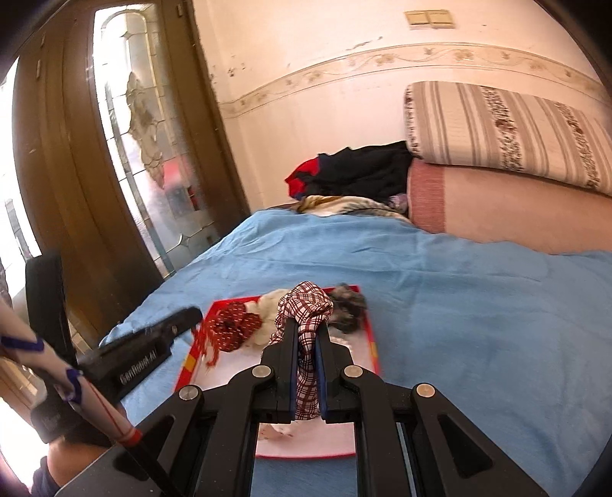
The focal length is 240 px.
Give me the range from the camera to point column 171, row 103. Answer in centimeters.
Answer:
Roughly 74.7cm from the viewpoint.
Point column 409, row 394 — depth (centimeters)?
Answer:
Its depth is about 6.1cm.
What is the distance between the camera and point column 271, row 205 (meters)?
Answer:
Its depth is about 1.260m.
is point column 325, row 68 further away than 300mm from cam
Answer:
Yes.
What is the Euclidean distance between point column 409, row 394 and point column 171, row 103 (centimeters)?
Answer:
It's about 120.1cm.
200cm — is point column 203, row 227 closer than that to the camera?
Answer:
Yes.
